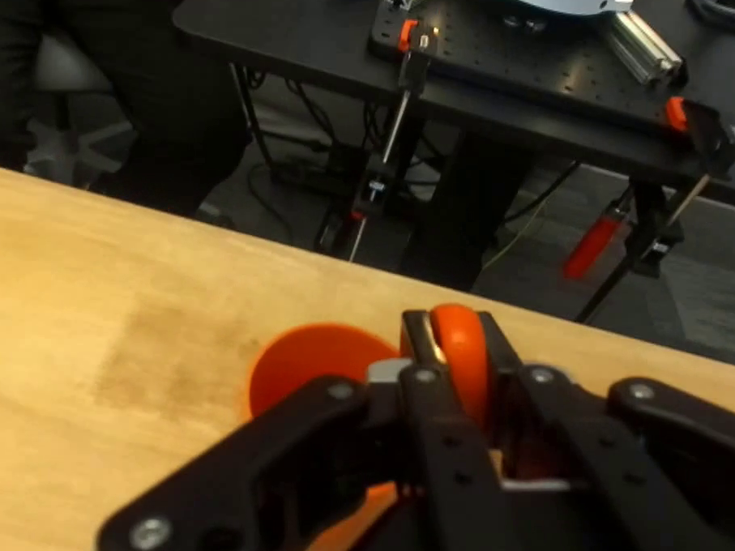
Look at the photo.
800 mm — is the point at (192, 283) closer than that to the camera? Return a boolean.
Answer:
True
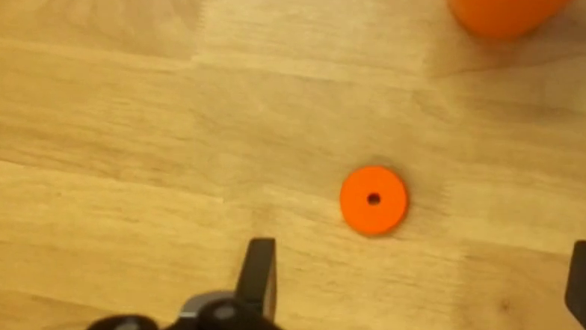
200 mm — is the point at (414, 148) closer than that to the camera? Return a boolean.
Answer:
False
